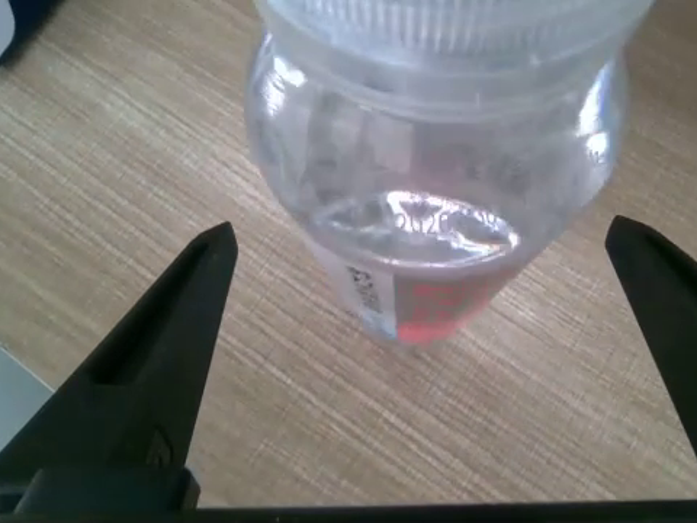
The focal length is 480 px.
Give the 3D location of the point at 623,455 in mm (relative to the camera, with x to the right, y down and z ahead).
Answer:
(109, 77, 178)

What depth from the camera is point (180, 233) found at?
0.229 meters

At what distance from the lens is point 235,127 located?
0.242m

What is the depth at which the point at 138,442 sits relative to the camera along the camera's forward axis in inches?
2.83

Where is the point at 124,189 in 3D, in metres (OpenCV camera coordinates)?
(-0.110, -0.035, 0.239)

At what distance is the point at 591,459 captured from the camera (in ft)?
0.586

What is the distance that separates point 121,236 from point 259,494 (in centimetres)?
13.4

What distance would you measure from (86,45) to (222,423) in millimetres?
217

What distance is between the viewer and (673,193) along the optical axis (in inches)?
8.04

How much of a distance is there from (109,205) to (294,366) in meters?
0.122

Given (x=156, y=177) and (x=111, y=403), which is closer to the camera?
(x=111, y=403)

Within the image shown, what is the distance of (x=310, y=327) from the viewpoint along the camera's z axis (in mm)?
209

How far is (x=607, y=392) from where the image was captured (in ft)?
0.606

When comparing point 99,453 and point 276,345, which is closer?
point 99,453

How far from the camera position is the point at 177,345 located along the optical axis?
87mm

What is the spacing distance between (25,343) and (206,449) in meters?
0.099

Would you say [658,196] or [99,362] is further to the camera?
[658,196]
